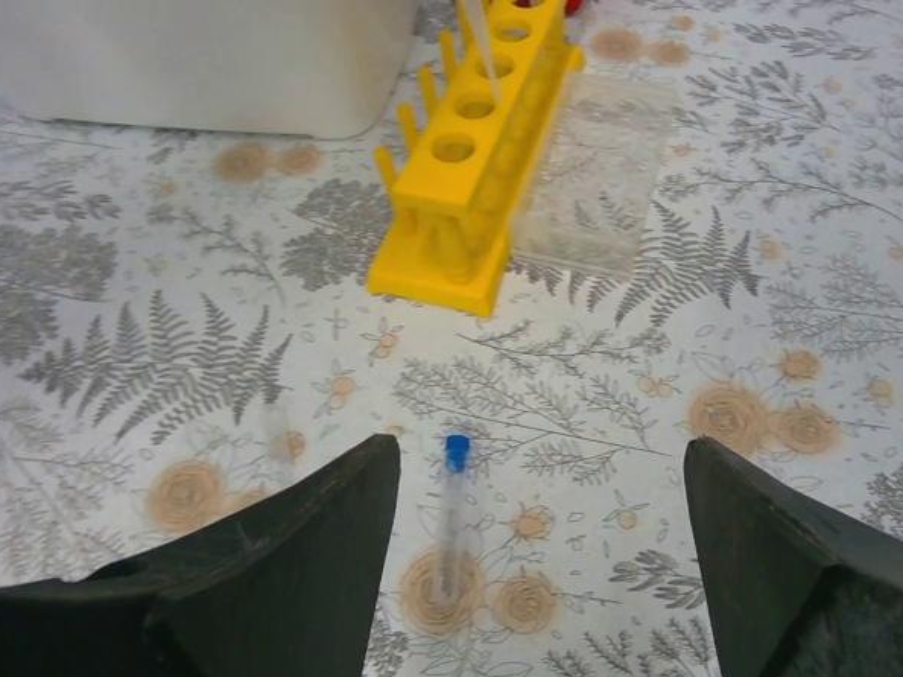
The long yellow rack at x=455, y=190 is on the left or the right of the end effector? left
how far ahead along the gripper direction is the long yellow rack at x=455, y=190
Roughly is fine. 7 inches
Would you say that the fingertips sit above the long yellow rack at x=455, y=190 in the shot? no
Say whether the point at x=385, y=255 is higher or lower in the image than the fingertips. higher
